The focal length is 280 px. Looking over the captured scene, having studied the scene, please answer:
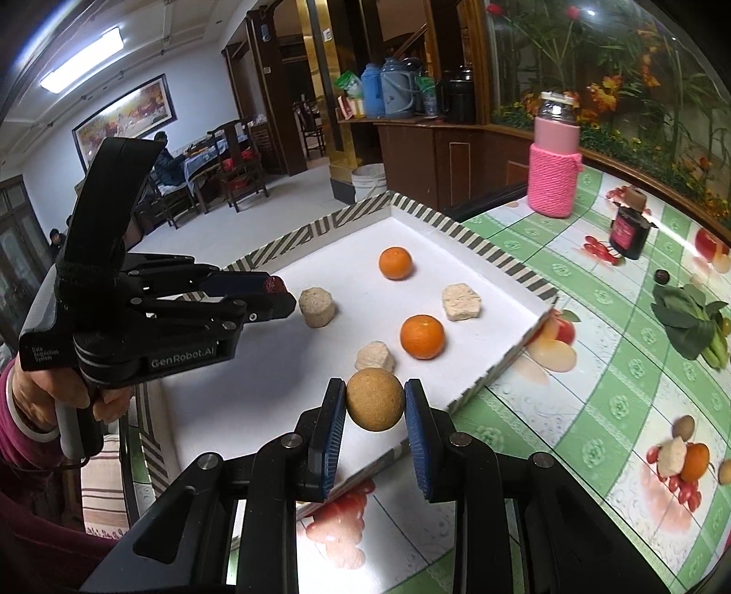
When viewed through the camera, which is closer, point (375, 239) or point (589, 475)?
point (589, 475)

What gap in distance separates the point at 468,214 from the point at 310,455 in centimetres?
35.5

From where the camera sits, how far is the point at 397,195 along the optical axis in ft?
0.99

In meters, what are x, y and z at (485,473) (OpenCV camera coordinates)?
(0.029, 0.041, 0.061)

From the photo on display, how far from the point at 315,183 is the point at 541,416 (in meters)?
3.15

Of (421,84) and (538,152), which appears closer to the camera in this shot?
(538,152)

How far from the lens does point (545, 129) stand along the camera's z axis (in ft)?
0.85

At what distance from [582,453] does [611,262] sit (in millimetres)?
257

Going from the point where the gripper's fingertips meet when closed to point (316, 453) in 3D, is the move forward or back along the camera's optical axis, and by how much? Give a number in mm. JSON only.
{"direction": "back", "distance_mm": 56}

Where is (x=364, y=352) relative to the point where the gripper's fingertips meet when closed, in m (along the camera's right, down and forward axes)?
(-0.007, -0.011, 0.065)

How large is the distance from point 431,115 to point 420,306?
4.727ft

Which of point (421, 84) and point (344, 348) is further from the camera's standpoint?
point (421, 84)

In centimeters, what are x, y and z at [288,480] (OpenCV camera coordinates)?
(-2.3, 4.5, 6.3)

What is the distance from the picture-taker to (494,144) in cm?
105.7

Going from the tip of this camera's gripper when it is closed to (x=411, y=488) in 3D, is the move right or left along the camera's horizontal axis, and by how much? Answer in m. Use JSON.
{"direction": "right", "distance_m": 0.022}

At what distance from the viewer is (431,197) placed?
1401 millimetres

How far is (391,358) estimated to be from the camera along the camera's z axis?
7.56 inches

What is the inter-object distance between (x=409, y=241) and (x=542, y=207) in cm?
22.5

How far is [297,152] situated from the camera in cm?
321.7

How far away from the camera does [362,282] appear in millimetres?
263

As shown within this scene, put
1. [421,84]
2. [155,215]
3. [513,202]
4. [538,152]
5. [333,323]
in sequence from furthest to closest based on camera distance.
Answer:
[155,215] > [421,84] > [513,202] > [538,152] > [333,323]

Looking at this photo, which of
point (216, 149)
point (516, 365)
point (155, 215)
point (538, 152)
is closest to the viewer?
point (516, 365)

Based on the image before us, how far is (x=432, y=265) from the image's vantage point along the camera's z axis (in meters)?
0.27

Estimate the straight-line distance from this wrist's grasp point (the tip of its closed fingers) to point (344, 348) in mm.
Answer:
91

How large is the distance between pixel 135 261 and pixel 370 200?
246 millimetres

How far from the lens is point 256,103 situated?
123.44 inches

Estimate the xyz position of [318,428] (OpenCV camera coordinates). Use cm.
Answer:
(-1.7, 3.6, 8.4)
